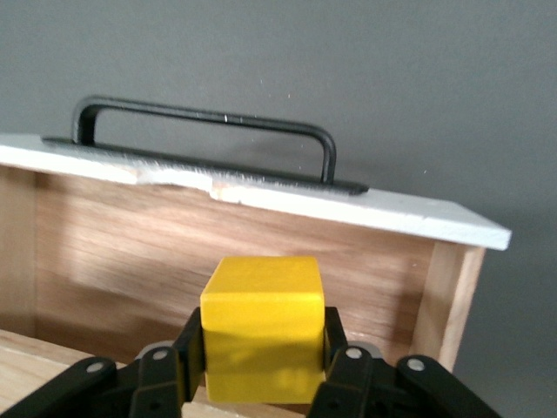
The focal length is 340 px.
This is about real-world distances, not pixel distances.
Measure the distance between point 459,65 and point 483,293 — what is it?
0.222 meters

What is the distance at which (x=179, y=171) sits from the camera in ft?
0.594

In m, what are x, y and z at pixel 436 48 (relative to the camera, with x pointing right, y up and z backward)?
(0.140, 0.146, -0.301)

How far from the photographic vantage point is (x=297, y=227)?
22.9 cm

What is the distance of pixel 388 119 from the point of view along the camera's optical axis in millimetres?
319

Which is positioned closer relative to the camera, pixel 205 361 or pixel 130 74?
pixel 205 361

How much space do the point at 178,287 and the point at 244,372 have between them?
12.8cm

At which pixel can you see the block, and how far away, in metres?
[262, 326], 0.135 metres

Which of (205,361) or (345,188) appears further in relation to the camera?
(345,188)

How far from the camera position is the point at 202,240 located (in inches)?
9.48

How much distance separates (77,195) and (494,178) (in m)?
0.359

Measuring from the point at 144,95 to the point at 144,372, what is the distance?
0.314m

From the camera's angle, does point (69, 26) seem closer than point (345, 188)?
No

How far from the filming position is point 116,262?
10.00 inches

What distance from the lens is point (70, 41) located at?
35.0 cm

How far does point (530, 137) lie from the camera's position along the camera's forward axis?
0.997 ft

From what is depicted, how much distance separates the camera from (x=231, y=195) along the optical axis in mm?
163

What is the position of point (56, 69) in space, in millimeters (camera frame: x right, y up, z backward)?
(-241, 152, -358)
